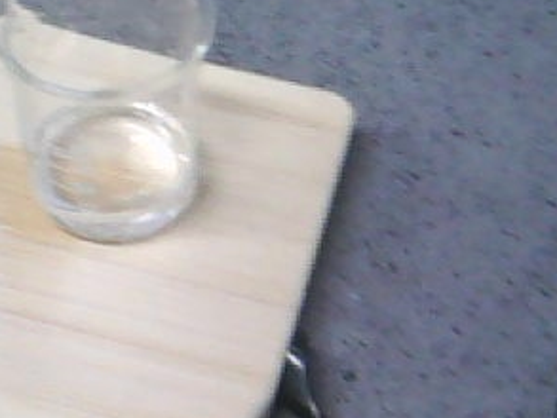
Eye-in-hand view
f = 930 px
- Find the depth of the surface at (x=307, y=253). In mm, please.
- 239 mm
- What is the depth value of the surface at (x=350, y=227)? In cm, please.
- 26.7 cm
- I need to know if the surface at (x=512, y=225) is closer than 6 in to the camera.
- no
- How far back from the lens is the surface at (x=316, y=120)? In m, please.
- 0.266 m
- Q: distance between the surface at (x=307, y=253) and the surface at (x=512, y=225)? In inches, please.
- 2.7 in
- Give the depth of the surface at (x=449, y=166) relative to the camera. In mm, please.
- 284 mm
